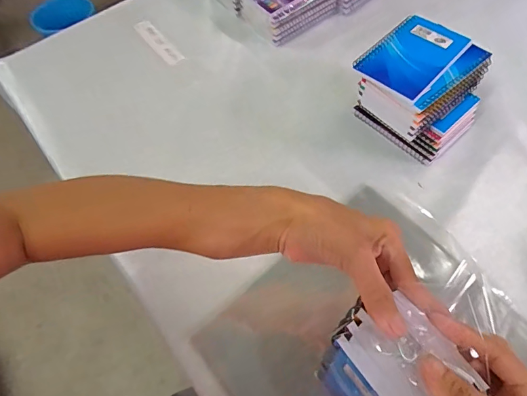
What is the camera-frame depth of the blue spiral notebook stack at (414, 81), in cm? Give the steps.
Opposite edges: (366, 51), (470, 126)
Actual size across the line of sight ≈ 16.1 cm
Size in pixels = √((470 - 366)² + (126 - 51)²) = 128 px
Focal length ≈ 400 px
Distance from the camera = focal length · actual size / size in pixels = 400 · 16.1 / 128 = 50.3 cm
